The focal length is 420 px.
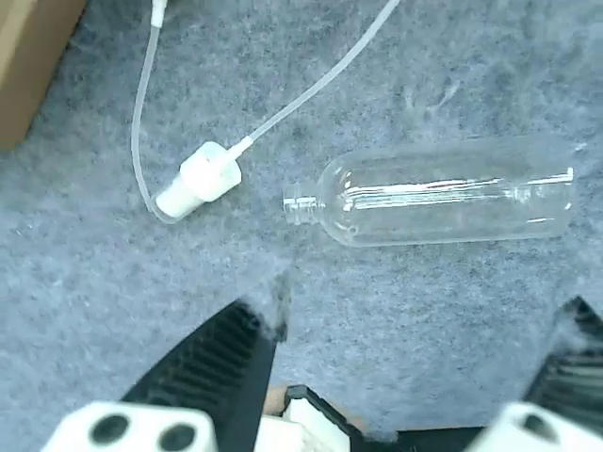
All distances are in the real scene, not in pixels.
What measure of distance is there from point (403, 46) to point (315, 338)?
16.1 centimetres

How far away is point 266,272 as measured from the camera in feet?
0.74

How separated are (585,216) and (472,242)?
0.168ft

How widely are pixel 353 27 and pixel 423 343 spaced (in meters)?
0.17

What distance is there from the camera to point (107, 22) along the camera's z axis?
0.17 metres

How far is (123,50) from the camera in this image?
179mm

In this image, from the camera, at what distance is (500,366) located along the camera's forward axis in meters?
0.25

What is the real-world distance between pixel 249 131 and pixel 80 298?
0.470 feet

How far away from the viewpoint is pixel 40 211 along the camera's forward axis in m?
0.22

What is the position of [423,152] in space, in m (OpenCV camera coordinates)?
(0.055, -0.033, 0.190)

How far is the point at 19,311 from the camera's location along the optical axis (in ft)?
0.83

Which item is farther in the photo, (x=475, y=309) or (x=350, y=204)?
(x=475, y=309)

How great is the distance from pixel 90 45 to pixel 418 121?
142 mm

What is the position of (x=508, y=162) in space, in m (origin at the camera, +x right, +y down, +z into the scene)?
(0.092, -0.028, 0.190)

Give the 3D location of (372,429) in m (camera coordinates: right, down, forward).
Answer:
(0.048, 0.136, 0.284)

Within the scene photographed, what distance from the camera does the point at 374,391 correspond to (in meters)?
0.27

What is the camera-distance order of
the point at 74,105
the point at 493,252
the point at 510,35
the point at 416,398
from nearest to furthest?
the point at 510,35
the point at 74,105
the point at 493,252
the point at 416,398

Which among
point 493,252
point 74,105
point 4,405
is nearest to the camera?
point 74,105

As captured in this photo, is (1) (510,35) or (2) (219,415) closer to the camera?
(2) (219,415)

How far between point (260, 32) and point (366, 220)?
0.318ft

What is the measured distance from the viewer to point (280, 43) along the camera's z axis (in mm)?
173

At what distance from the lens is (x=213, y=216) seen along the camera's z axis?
213 mm

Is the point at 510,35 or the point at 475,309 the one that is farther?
the point at 475,309
